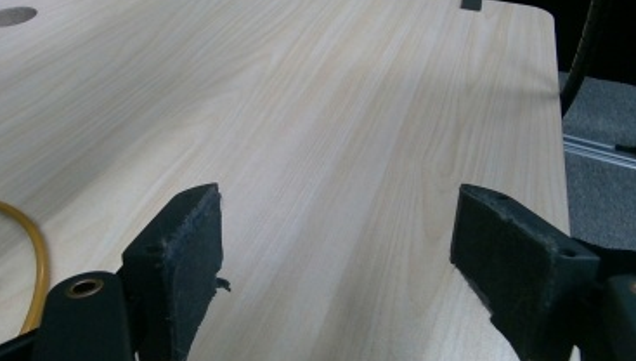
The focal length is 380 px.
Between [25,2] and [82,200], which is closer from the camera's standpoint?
[82,200]

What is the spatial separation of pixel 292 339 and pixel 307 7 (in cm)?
34.9

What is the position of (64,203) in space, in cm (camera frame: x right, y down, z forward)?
(-14.5, 1.3, 20.9)

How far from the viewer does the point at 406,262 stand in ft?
0.631

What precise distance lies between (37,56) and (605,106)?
1747mm

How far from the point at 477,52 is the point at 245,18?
0.745ft

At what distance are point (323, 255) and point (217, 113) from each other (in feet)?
0.458

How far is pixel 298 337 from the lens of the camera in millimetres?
164

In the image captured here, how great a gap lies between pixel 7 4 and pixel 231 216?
40.1cm

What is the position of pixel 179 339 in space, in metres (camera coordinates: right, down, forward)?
(-0.027, 0.031, 0.073)

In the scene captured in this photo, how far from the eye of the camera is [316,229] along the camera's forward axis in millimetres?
204

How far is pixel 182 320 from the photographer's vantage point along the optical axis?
2.91 inches

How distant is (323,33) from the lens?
1.191 feet

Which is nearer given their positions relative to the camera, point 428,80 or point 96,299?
point 96,299

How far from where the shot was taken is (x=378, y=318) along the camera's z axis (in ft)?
0.563

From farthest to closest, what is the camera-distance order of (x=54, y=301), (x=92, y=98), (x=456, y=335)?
(x=92, y=98) → (x=456, y=335) → (x=54, y=301)

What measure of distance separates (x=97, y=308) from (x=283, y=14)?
15.07 inches

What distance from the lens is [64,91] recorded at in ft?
0.937

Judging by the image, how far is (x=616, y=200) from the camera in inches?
44.00

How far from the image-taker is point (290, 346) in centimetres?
16.1

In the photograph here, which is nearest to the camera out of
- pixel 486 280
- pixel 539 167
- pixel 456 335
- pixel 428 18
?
pixel 486 280

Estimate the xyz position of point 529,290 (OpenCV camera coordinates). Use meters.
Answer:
(0.042, 0.022, 0.076)

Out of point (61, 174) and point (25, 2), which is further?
point (25, 2)
